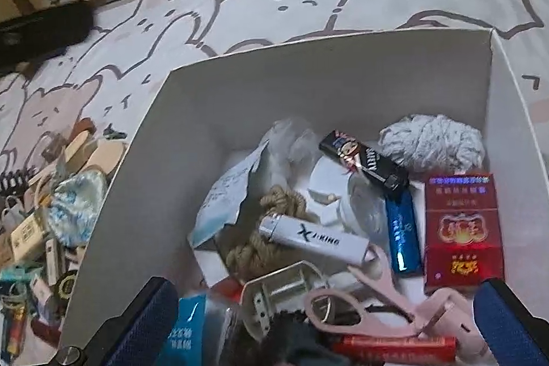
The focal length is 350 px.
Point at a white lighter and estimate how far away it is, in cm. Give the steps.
Position in the image: (278, 228)
Opposite edges: (259, 223), (374, 256)
Span in pixels = sqrt((374 - 259)^2 + (256 - 223)^2) = 120 px
Physical span ≈ 8.4 cm
Depth = focal length * physical span / span in pixels = 350 * 8.4 / 120 = 24.5 cm
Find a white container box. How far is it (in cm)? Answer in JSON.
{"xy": [212, 108], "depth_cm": 30.2}
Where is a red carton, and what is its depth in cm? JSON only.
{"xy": [464, 251], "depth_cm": 22.2}
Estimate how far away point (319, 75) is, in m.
0.262
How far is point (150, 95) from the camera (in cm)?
45.5
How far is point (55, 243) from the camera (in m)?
0.318
